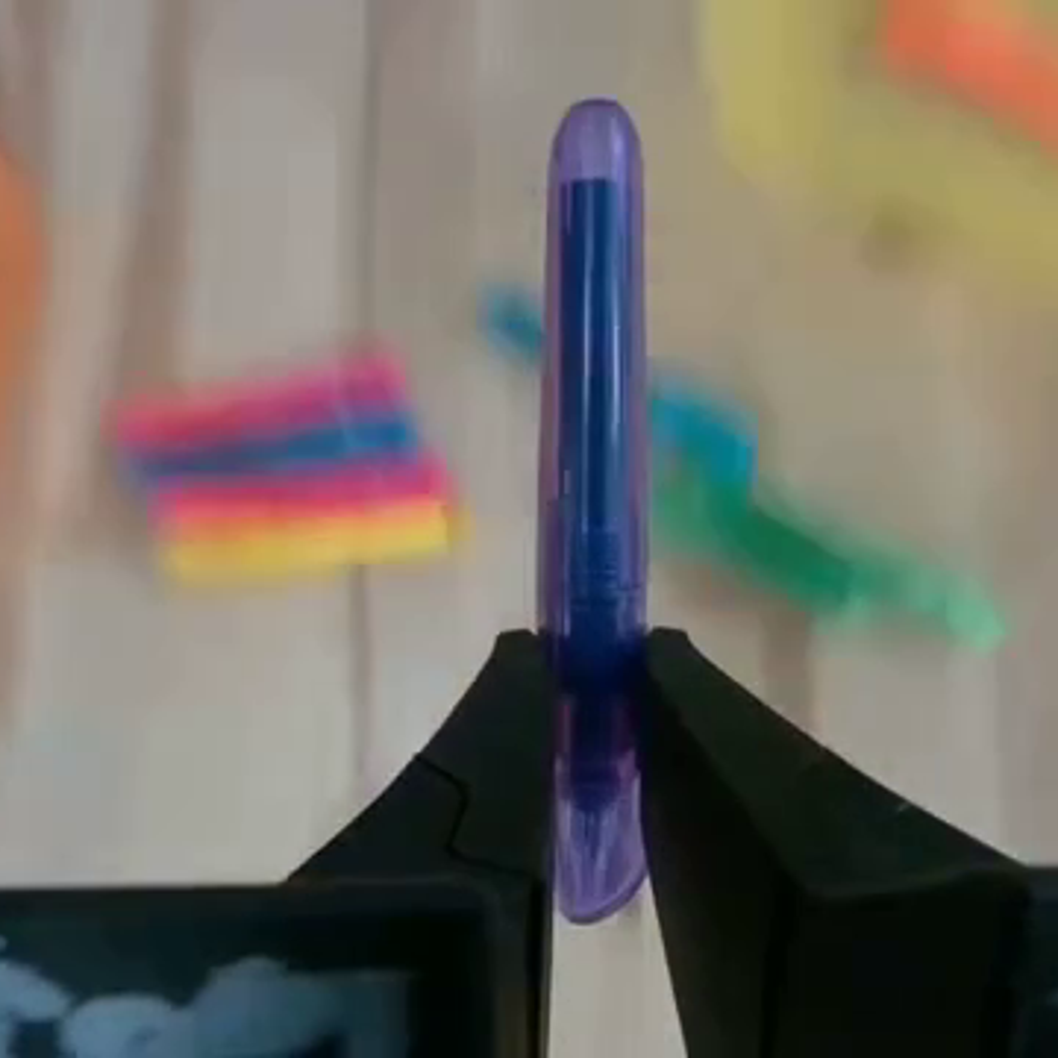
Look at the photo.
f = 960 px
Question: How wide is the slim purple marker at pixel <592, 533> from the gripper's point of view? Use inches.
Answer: 0.4 inches

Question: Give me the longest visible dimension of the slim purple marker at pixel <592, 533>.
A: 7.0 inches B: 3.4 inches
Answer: B

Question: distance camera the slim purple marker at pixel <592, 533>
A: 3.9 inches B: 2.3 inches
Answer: A

